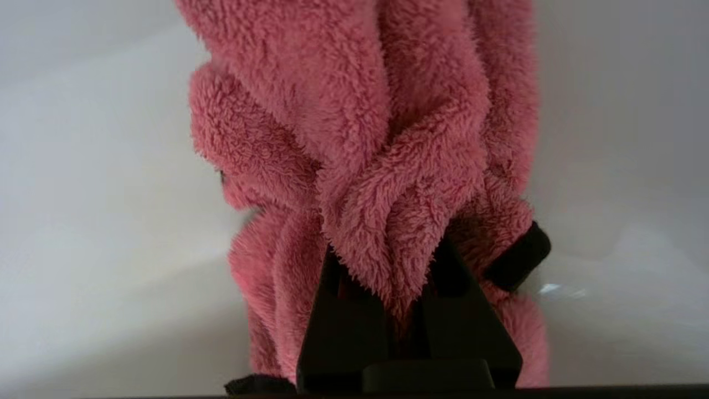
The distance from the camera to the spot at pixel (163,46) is 0.144 metres.
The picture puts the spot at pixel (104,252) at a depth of 0.169 metres.
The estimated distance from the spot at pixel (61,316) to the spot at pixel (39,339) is 0.020 metres.
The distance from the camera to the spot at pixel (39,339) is 0.183 metres.
